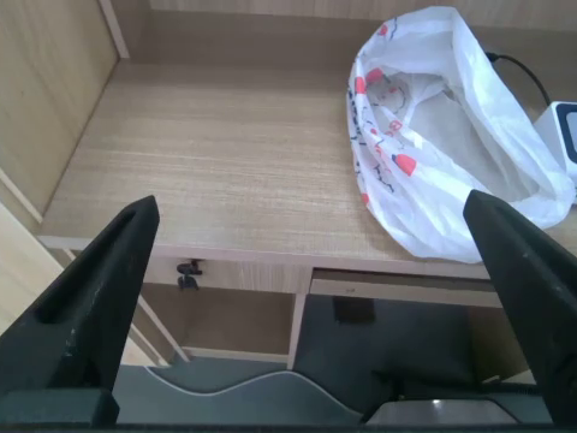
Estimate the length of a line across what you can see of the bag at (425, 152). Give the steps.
Actual span ~ 22.1 cm
Edges: (361, 196), (512, 95)
Apparent span = sqrt((512 - 361)**2 + (196 - 95)**2) = 182 px
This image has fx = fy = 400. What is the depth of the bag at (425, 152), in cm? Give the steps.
Depth = focal length * actual span / apparent span = 400 * 22.1 / 182 = 48.6 cm
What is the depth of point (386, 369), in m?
1.03
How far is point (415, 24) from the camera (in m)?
0.52
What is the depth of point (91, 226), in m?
0.44
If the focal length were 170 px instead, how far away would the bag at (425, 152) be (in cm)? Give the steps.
Depth = focal length * actual span / apparent span = 170 * 22.1 / 182 = 20.6 cm
